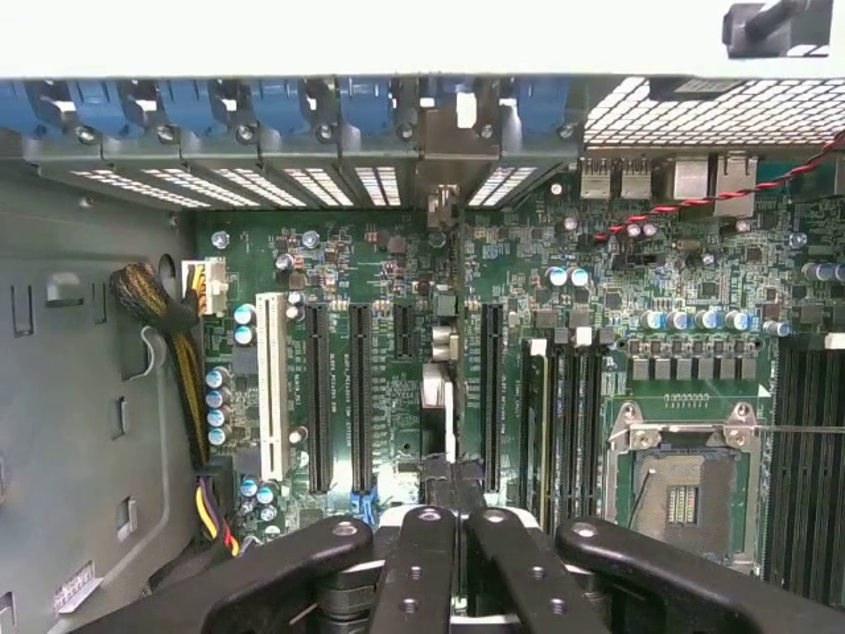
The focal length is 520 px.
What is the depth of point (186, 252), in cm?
23.9
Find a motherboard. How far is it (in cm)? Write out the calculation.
Position in the image: (564, 344)
Endpoints: (203, 341), (800, 381)
Size in pixels = sqrt((800 - 203)^2 + (381 - 341)^2) = 598 px
Actual size ≈ 28.6 cm
Depth = focal length * actual size / size in pixels = 520 * 28.6 / 598 = 24.9 cm
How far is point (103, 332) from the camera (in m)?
0.179
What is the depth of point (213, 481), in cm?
22.8
